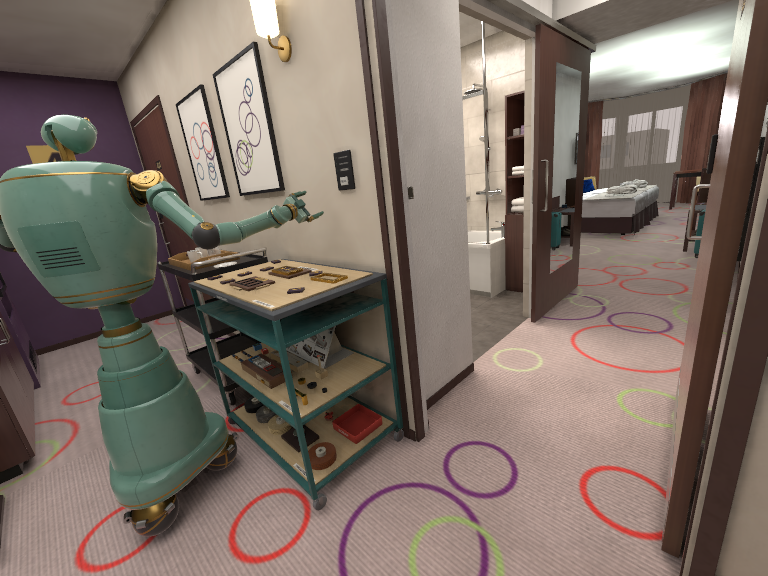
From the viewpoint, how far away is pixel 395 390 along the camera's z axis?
164.9 cm

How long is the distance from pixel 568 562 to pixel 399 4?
2.13m

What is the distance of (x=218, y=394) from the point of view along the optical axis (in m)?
2.33

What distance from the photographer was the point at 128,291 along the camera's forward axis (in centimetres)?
124.0

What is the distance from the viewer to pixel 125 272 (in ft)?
3.96

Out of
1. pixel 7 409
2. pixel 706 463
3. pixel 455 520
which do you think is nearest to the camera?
pixel 706 463

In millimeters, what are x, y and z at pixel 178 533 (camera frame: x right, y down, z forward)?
(-816, 975, 1374)

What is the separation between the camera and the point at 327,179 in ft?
5.29

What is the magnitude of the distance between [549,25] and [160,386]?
301.3cm

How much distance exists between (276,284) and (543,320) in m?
2.27

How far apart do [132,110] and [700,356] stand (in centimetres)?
458.9

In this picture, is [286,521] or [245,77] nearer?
[286,521]

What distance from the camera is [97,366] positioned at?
296.8 centimetres

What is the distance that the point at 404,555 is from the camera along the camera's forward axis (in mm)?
1198

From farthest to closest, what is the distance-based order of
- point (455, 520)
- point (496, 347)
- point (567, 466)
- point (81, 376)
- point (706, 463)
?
point (81, 376) → point (496, 347) → point (567, 466) → point (455, 520) → point (706, 463)

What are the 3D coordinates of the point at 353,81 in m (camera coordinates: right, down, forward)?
(-0.117, -0.795, 1.333)

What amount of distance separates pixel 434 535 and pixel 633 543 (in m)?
0.66

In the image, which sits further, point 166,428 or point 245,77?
point 245,77

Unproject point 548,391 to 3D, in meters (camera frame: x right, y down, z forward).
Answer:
(0.935, 0.588, 1.967)

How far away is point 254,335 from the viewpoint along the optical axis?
1.32 metres

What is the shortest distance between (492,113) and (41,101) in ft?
14.11

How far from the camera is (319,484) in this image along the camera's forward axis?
1.42 m

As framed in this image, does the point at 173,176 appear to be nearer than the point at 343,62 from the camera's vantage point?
No
